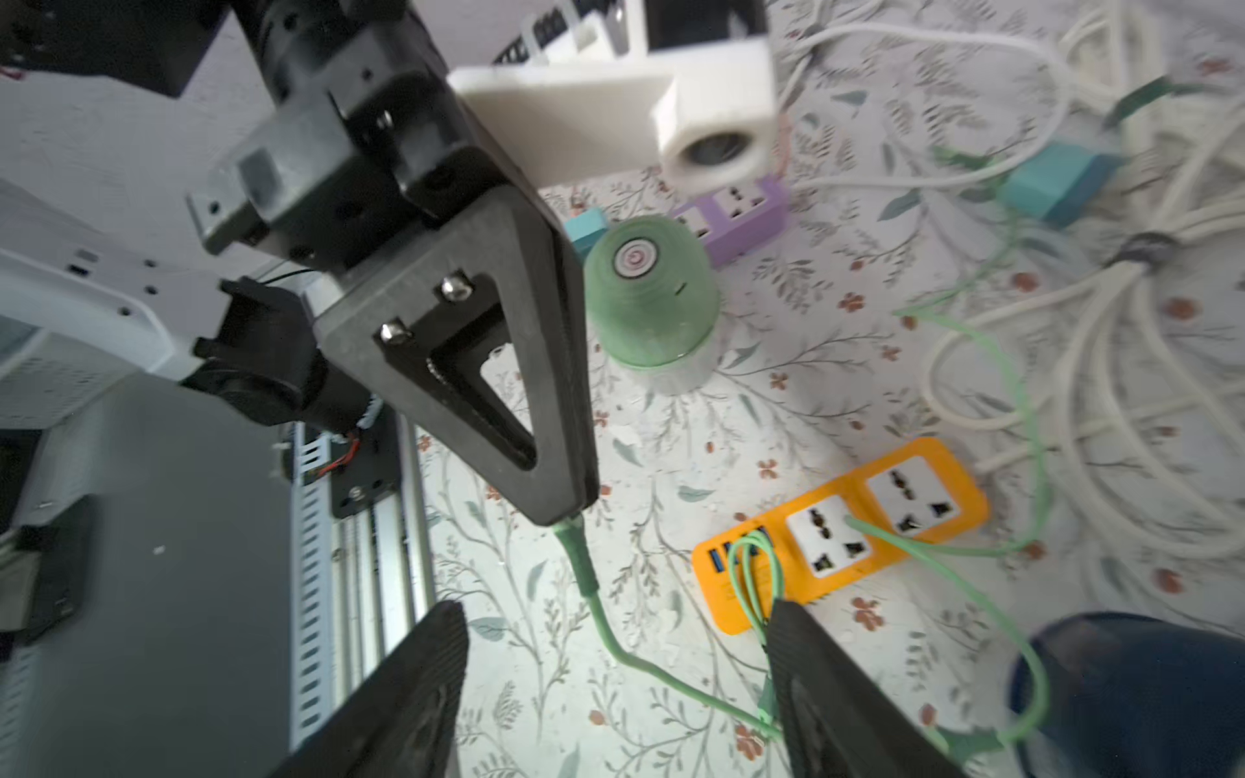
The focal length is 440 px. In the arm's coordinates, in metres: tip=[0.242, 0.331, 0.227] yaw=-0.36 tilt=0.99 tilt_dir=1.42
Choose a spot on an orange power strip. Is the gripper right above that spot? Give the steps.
Orange power strip: at (841, 532)
Going straight down, the gripper lands at: (719, 631)
Error right in the picture ~ 0.076 m
Error up in the picture ~ 0.047 m
Picture right, in the arm's axes = (cos(yaw), sin(yaw)) = (cos(-0.36), sin(-0.36)) = (0.936, -0.352)
Picture up, in the arm's axes = (-sin(yaw), cos(yaw)) = (0.352, 0.936)
Move = error right * picture right + error up * picture up = 0.076 * (0.936, -0.352) + 0.047 * (0.352, 0.936) = (0.088, 0.017) m
Goal = tip + move = (0.242, 0.331) + (0.088, 0.017) = (0.330, 0.348) m
Distance to move = sqrt(0.088**2 + 0.017**2) = 0.090 m
Lined up (within 0.02 m)? 0.090 >= 0.02, so no
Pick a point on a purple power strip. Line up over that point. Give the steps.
Purple power strip: at (741, 209)
Going straight down, the gripper lands at: (719, 631)
Error right in the picture ~ 0.051 m
Error up in the picture ~ 0.285 m
Picture right, in the arm's axes = (cos(yaw), sin(yaw)) = (cos(-0.36), sin(-0.36)) = (0.936, -0.352)
Picture up, in the arm's axes = (-sin(yaw), cos(yaw)) = (0.352, 0.936)
Move = error right * picture right + error up * picture up = 0.051 * (0.936, -0.352) + 0.285 * (0.352, 0.936) = (0.148, 0.249) m
Goal = tip + move = (0.242, 0.331) + (0.148, 0.249) = (0.390, 0.580) m
Distance to move = sqrt(0.148**2 + 0.249**2) = 0.290 m
Lined up before the move (within 0.02 m)? 0.290 >= 0.02, so no
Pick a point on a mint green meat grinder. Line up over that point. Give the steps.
Mint green meat grinder: at (650, 297)
Going straight down, the gripper lands at: (719, 631)
Error right in the picture ~ -0.011 m
Error up in the picture ~ 0.158 m
Picture right, in the arm's axes = (cos(yaw), sin(yaw)) = (cos(-0.36), sin(-0.36)) = (0.936, -0.352)
Picture up, in the arm's axes = (-sin(yaw), cos(yaw)) = (0.352, 0.936)
Move = error right * picture right + error up * picture up = -0.011 * (0.936, -0.352) + 0.158 * (0.352, 0.936) = (0.045, 0.152) m
Goal = tip + move = (0.242, 0.331) + (0.045, 0.152) = (0.287, 0.483) m
Distance to move = sqrt(0.045**2 + 0.152**2) = 0.159 m
Lined up before the move (within 0.02 m)? 0.159 >= 0.02, so no
